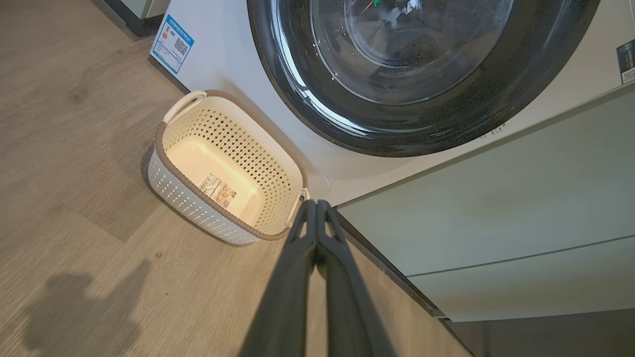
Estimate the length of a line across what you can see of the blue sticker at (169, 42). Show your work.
Real span ≈ 7.8 cm
Endpoints: (158, 36), (188, 53)
Span in pixels = √((188 − 158)² + (53 − 36)²) = 34 px
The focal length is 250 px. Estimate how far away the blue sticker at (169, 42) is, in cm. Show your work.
Distance = focal length × real span / span in pixels = 250 × 7.8 / 34 = 57.4 cm
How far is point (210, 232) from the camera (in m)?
0.503
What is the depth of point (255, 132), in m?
0.574
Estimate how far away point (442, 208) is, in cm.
61.5
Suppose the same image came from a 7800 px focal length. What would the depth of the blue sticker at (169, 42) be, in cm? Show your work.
Distance = focal length × real span / span in pixels = 7800 × 7.8 / 34 = 1789.4 cm
